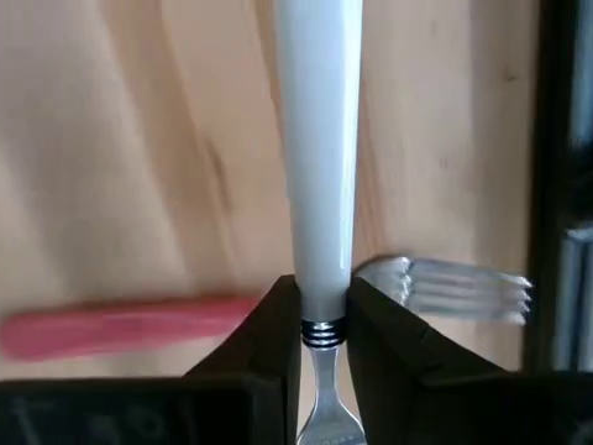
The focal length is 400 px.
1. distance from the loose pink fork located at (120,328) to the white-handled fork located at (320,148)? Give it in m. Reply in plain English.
The loose pink fork located at (120,328) and the white-handled fork located at (320,148) sit about 0.118 metres from each other.
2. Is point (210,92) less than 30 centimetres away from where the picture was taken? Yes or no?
Yes
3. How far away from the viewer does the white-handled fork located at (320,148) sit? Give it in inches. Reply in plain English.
The camera sees the white-handled fork located at (320,148) at a depth of 3.1 inches.
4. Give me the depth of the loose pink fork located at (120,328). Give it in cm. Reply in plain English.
In this image, the depth of the loose pink fork located at (120,328) is roughly 15.3 centimetres.
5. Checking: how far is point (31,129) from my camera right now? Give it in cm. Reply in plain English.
The depth of point (31,129) is 12.8 centimetres.
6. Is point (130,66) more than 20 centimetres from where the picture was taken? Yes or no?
No
